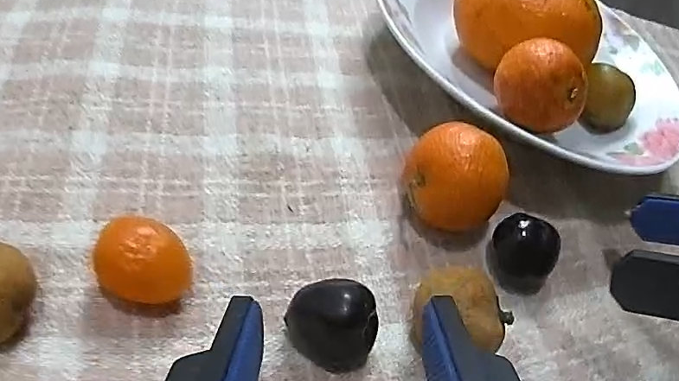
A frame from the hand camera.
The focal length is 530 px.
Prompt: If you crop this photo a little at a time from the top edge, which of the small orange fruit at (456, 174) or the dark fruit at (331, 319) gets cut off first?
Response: The small orange fruit.

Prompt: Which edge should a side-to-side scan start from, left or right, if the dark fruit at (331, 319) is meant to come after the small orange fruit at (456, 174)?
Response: Right.

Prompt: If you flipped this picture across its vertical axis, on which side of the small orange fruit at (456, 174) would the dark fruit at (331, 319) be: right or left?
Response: Right.

